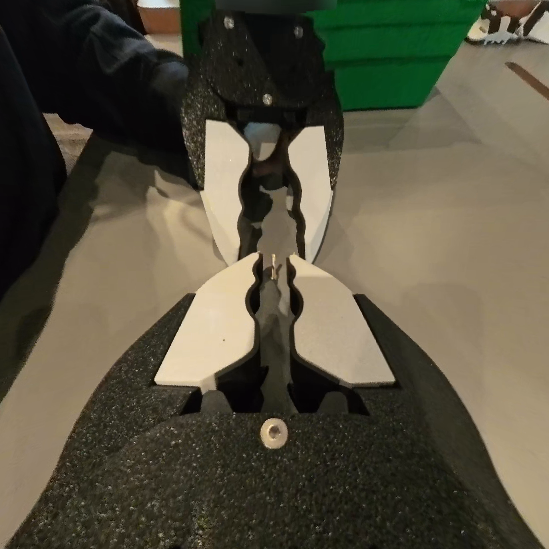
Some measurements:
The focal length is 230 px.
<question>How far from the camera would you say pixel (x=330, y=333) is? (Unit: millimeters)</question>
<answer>76 millimeters.</answer>
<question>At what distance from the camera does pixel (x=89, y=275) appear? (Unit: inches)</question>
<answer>7.1 inches.</answer>
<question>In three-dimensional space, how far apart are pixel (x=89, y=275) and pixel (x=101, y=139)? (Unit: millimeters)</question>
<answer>185 millimeters.</answer>
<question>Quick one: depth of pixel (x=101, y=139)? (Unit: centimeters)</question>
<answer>26.5 centimeters.</answer>
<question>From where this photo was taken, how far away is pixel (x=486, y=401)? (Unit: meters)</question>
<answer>0.140 meters.</answer>
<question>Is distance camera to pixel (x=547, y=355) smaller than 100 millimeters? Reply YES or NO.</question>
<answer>NO.</answer>
